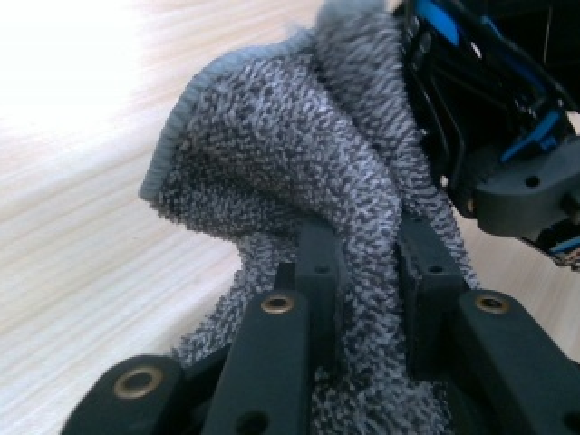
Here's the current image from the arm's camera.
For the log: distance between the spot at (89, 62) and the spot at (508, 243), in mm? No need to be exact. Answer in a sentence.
The distance of the spot at (89, 62) from the spot at (508, 243) is about 309 millimetres.

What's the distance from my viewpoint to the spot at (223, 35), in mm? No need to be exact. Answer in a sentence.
The camera depth at the spot at (223, 35) is 318 millimetres.

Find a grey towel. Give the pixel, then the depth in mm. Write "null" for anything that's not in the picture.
(303, 164), 87 millimetres

